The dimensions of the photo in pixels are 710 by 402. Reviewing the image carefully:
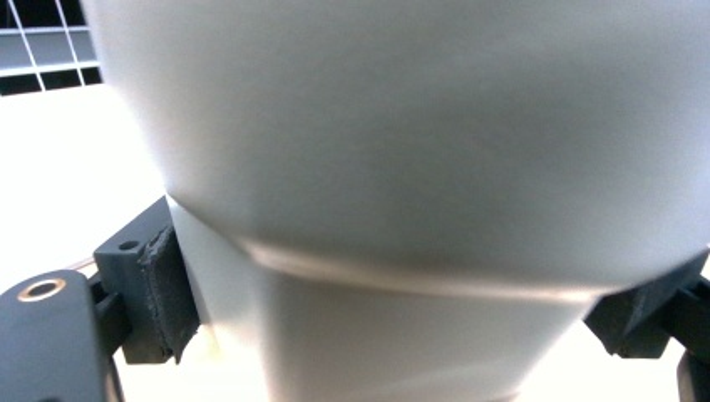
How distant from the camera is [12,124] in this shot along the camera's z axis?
0.293m
